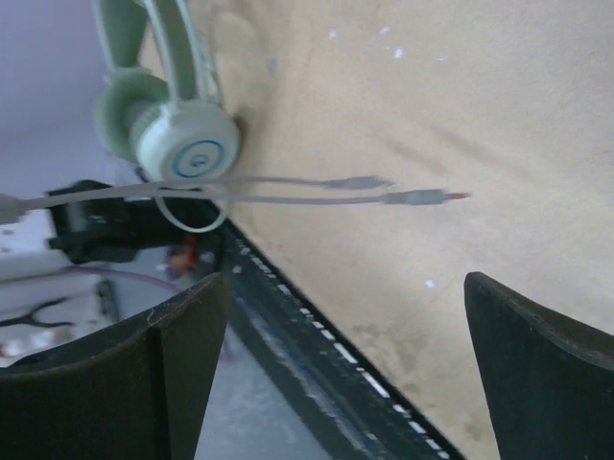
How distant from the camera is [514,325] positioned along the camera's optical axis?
9.9 cm

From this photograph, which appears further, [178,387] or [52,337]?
[52,337]

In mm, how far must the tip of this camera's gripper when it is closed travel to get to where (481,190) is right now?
148

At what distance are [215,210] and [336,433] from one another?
0.29m

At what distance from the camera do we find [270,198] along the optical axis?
423 mm

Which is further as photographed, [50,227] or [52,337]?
[52,337]

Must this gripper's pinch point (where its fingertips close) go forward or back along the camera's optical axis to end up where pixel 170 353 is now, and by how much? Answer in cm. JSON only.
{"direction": "back", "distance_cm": 4.5}

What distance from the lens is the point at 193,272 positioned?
1.832 feet

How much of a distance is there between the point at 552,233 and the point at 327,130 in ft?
0.65

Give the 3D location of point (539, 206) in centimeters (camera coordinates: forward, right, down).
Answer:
(22.7, 13.4, -1.4)

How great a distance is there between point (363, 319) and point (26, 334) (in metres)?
1.00

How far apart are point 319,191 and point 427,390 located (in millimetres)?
187

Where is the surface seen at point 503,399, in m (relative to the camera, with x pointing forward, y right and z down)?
(0.107, 0.053, 0.046)

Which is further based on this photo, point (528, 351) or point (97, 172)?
point (97, 172)

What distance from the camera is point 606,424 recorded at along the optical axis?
0.204 ft

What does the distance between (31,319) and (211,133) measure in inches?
34.92

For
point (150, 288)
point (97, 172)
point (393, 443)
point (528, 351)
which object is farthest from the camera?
point (97, 172)

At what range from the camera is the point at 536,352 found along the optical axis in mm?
87

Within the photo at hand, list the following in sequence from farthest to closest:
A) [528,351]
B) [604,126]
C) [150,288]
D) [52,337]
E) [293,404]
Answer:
[52,337]
[150,288]
[293,404]
[604,126]
[528,351]

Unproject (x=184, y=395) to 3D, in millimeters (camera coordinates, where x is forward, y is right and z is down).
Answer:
(111, -32, 43)

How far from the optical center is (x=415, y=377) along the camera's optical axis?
313 mm

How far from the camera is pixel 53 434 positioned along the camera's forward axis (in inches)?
2.57

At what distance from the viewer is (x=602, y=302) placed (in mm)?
207

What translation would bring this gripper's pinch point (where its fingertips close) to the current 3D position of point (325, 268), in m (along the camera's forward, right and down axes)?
(0.231, 0.003, 0.018)

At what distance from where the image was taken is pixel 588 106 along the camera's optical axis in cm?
20.1

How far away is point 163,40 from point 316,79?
12.4 centimetres

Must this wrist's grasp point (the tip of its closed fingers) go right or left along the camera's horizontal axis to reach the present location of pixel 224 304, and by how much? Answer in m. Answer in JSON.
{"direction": "left", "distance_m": 0.042}
